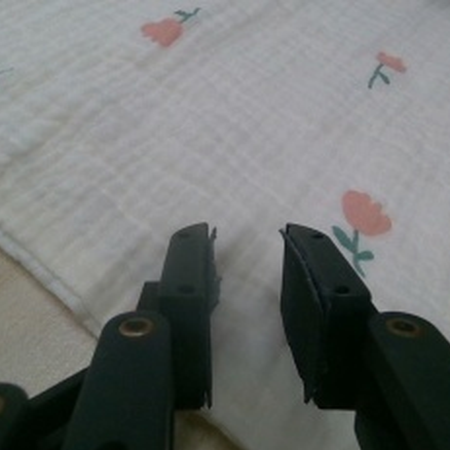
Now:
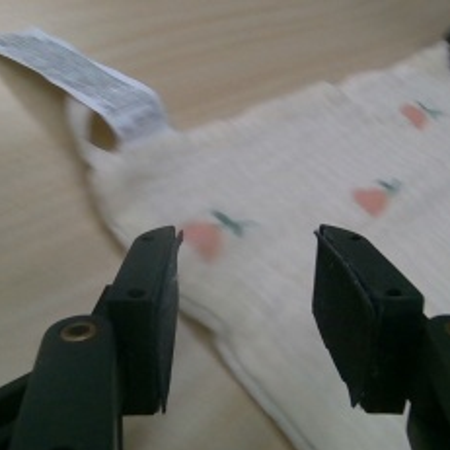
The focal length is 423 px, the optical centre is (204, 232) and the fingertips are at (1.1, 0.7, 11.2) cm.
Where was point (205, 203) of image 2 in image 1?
out of view
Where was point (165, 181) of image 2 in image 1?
out of view
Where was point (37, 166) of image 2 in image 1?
out of view
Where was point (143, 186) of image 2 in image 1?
out of view
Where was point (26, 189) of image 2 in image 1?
out of view
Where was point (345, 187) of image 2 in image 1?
[134, 24]
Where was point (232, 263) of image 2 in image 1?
out of view
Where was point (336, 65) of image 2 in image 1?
out of view
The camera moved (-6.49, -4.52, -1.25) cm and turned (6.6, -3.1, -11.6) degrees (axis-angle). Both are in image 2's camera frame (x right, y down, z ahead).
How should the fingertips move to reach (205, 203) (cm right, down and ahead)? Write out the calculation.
Match in image 1: out of view, so can't triangulate
Estimated depth: about 16.0 cm
Right of the camera = (x - centre x) * depth / focal length = (205 - 204) * 16.0 / 423 = 0.0 cm
Down from the camera = (y - centre y) * depth / focal length = (203 - 232) * 16.0 / 423 = -1.1 cm
From the fingertips = (right, down, depth) - fingertips = (0.0, -1.1, 16.0) - (1.1, 0.7, 11.2) = (-1.1, -1.8, 4.8) cm
Between the fingers? no
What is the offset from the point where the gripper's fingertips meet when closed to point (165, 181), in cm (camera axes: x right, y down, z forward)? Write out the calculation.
Match in image 1: out of view, so can't triangulate
Estimated depth: about 16.1 cm
Right of the camera = (x - centre x) * depth / focal length = (165 - 204) * 16.1 / 423 = -1.5 cm
Down from the camera = (y - centre y) * depth / focal length = (181 - 232) * 16.1 / 423 = -1.9 cm
From the fingertips = (right, down, depth) - fingertips = (-1.5, -1.9, 16.1) - (1.1, 0.7, 11.2) = (-2.6, -2.6, 4.9) cm
Between the fingers? no
